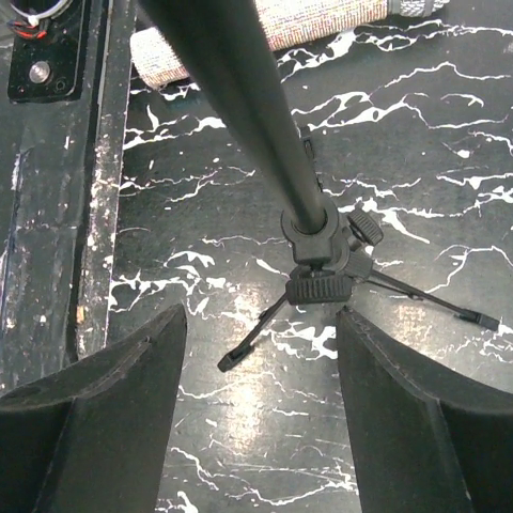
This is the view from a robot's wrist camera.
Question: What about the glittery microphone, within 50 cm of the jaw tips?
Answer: Yes

